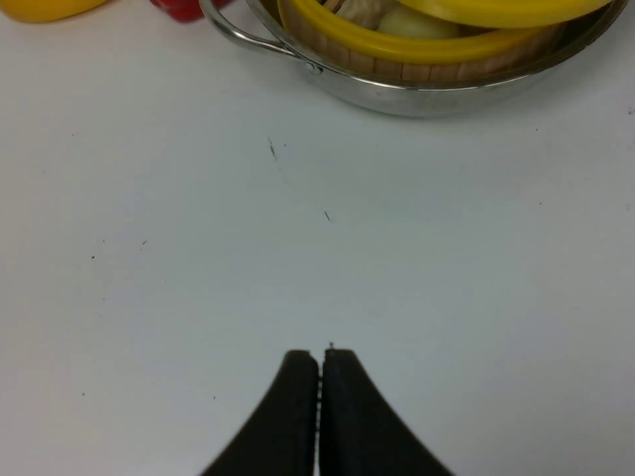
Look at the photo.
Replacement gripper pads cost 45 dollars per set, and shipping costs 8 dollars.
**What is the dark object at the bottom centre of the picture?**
It is a black gripper with two fingertips positioned close together.

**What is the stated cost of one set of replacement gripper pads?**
45 dollars.

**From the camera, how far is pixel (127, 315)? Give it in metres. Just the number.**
0.371

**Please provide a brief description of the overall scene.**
The photograph shows a largely empty, pale surface marked with small dark scratches and specks. Along the top edge are a shiny metal container with a loop handle, holding yellow and pale items, and parts of a red object and a yellow object. A dark gripper extends into view from the bottom edge.

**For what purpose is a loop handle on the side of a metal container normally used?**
Lifting and carrying the container.

